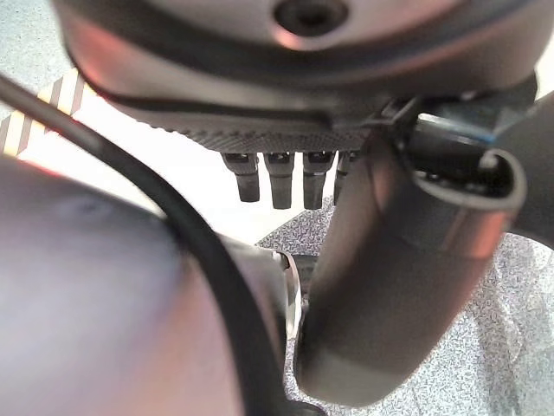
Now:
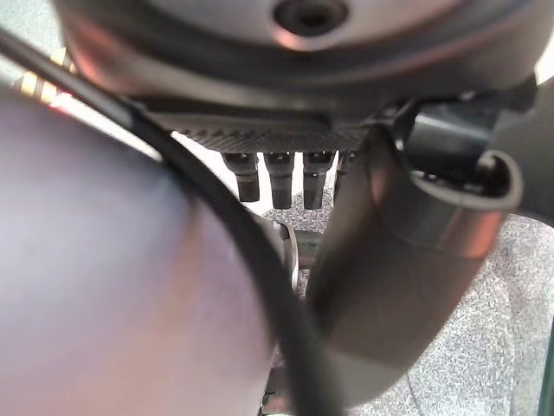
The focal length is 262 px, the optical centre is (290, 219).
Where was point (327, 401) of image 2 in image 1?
out of view
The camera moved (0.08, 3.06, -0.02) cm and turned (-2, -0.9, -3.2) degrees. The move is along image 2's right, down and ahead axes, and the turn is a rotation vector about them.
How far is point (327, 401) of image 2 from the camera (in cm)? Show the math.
Same point in image 1: out of view, so can't triangulate
Depth ≈ 4.9 cm
